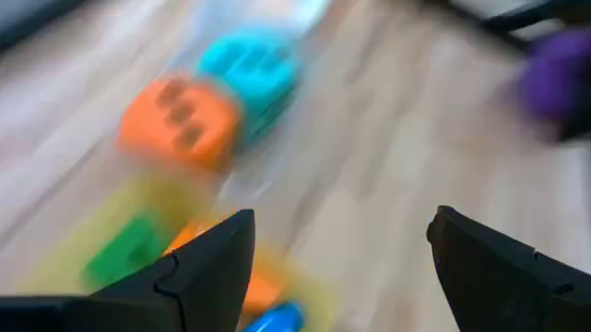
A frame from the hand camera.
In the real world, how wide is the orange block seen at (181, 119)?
About 3 inches
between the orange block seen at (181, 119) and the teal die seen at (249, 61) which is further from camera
The teal die
